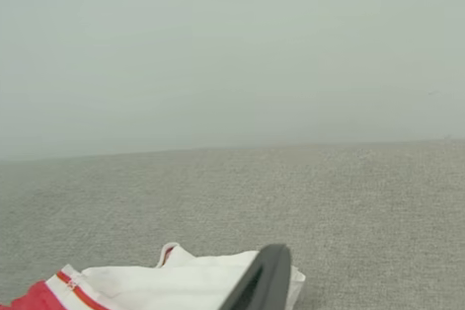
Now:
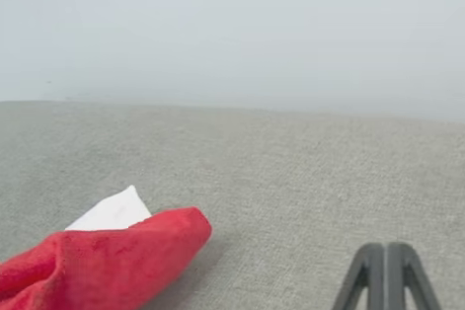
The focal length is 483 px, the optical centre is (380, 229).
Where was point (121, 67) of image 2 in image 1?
[41, 130]
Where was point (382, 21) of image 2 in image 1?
[284, 69]
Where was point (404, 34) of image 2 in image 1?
[304, 78]
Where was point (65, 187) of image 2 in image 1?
[19, 223]
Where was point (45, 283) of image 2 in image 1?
moved
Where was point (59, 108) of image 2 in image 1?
out of view
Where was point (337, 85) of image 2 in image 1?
[250, 127]
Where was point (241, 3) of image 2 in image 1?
[157, 63]
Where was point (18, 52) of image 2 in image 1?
out of view
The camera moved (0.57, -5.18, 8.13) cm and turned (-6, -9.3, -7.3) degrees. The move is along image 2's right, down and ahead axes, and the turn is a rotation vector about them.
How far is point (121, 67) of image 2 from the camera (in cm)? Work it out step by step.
Match in image 1: (41, 130)
Lens distortion: too large to triangulate
Depth ≈ 67.4 cm
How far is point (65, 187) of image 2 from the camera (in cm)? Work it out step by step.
Match in image 1: (19, 223)
Lens distortion: too large to triangulate
Depth ≈ 35.7 cm
